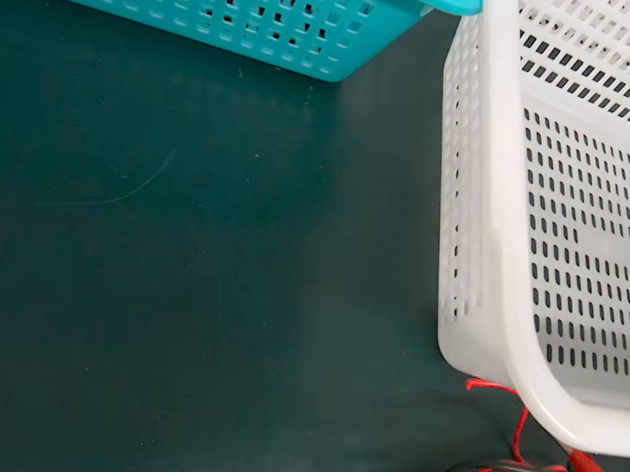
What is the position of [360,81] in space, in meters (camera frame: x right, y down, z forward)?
(0.030, -0.088, 0.290)

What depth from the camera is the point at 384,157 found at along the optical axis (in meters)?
0.275

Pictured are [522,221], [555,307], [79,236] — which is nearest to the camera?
[522,221]

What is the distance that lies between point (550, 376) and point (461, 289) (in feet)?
0.248

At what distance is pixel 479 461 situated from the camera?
0.225 m

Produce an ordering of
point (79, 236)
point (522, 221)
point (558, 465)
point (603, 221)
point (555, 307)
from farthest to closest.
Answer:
point (603, 221) > point (555, 307) > point (558, 465) > point (79, 236) > point (522, 221)

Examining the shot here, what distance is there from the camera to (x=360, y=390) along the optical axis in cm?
22.1

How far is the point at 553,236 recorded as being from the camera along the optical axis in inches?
11.54

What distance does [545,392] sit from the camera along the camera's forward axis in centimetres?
13.0

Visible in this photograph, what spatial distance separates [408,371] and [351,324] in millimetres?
38

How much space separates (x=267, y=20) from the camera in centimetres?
22.4

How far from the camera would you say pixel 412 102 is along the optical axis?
29.7 cm

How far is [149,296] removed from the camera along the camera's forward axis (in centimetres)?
20.9

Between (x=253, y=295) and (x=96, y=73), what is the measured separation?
121 millimetres

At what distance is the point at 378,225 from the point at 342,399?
0.092 meters

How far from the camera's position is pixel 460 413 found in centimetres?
23.2

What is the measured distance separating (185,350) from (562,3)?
0.935 ft

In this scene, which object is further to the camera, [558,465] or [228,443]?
[558,465]

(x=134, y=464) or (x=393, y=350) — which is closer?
(x=134, y=464)

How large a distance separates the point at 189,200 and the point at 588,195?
0.271 meters

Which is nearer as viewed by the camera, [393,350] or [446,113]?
[393,350]

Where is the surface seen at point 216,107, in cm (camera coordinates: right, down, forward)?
(-4.8, -6.1, 25.2)

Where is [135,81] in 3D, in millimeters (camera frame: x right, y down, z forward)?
(-84, -68, 243)
